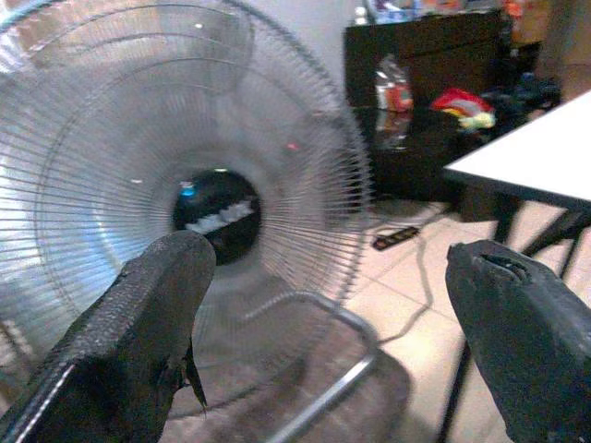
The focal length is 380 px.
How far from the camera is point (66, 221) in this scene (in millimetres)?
296

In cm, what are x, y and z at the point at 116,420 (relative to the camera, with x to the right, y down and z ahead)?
(-3.0, 3.2, 6.1)

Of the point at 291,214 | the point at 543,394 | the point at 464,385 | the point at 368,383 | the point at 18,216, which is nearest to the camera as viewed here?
the point at 543,394

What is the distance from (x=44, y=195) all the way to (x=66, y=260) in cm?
5.4

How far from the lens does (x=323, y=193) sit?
38.1cm

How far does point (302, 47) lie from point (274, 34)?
0.095 ft

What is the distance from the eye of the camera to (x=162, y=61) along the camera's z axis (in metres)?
0.298

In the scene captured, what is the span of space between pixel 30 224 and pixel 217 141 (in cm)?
15.9

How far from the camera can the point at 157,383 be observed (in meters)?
0.070

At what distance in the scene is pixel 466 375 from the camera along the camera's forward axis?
0.646 metres

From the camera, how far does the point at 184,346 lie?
8.2 centimetres

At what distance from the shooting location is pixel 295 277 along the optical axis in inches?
15.59

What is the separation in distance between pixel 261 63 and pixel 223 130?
0.070m

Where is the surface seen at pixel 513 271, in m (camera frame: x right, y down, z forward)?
(0.044, 0.009, 0.075)

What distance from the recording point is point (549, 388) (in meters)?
0.062

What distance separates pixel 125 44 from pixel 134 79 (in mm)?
26

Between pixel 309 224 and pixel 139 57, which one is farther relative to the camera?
pixel 309 224

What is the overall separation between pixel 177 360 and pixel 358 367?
1.573ft

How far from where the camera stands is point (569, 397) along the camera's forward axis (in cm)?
5.9

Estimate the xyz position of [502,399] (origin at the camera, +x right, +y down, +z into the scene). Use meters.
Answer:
(0.042, 0.035, 0.076)

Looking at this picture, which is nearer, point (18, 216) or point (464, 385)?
point (18, 216)

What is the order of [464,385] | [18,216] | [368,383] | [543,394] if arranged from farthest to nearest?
[464,385]
[368,383]
[18,216]
[543,394]

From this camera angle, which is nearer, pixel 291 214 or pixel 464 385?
pixel 291 214
